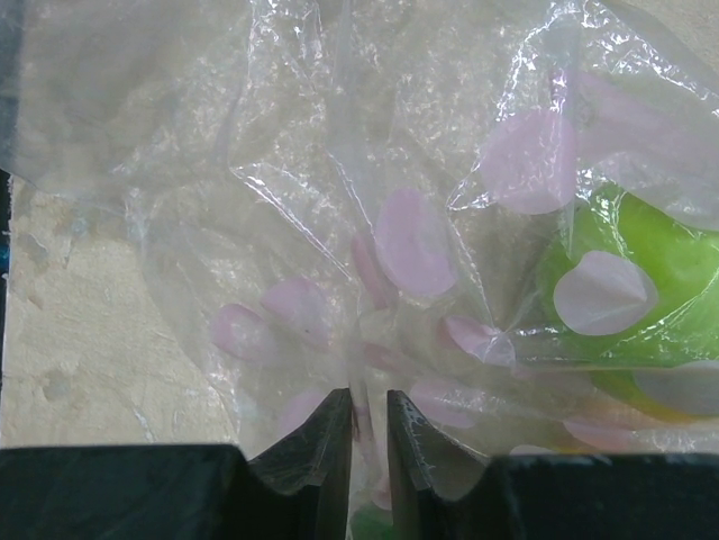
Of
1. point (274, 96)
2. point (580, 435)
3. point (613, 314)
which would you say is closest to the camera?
point (613, 314)

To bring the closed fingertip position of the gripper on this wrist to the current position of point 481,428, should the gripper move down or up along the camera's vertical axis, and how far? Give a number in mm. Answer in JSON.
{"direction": "down", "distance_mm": 19}

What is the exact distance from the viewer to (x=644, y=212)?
0.393 ft

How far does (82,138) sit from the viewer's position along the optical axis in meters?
0.202

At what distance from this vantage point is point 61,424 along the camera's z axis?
0.672ft

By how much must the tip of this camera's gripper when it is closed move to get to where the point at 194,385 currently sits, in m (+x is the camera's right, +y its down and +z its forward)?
(-0.070, 0.009, 0.055)

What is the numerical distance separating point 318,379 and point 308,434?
0.303 feet

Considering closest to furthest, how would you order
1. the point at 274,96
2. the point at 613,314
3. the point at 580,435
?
the point at 613,314, the point at 580,435, the point at 274,96

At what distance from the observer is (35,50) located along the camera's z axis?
0.664 feet

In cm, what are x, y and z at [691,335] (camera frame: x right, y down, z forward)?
(8.0, 1.6, 11.3)

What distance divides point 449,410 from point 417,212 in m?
0.089

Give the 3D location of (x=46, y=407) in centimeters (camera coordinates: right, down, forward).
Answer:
(-13.0, 5.7, 20.5)

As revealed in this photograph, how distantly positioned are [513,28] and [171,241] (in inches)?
6.34

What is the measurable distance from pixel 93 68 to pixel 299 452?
0.188m

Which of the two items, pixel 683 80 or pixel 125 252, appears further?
pixel 125 252

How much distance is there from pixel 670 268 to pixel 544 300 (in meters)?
0.030

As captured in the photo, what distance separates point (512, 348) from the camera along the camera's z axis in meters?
0.127

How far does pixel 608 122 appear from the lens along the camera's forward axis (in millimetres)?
131

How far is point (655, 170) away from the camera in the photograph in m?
0.123

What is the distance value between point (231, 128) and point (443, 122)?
0.277 ft

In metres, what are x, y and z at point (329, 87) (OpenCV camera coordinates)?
(-0.012, -0.072, 0.195)

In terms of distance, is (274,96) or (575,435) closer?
(575,435)

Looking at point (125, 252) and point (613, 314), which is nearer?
point (613, 314)

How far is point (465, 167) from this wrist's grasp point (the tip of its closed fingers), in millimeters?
99

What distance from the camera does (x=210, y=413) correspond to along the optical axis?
0.201 metres

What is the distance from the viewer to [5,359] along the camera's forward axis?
206mm

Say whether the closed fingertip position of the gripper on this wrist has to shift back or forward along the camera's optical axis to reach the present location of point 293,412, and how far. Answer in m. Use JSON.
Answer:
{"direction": "forward", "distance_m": 0.050}
